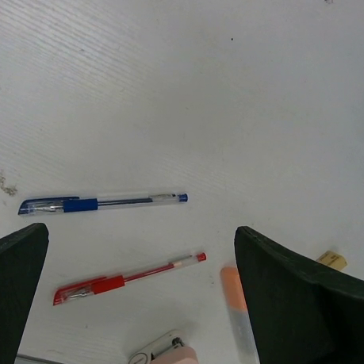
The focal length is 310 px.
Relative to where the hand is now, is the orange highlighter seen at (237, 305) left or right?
Right
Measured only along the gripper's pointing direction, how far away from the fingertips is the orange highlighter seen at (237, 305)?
Approximately 0.033 m
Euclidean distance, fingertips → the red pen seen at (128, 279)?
Approximately 0.155 m
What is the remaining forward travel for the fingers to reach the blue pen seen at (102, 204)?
Approximately 0.086 m
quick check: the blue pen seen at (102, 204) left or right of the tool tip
Left
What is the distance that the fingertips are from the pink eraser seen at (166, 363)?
Approximately 0.192 m
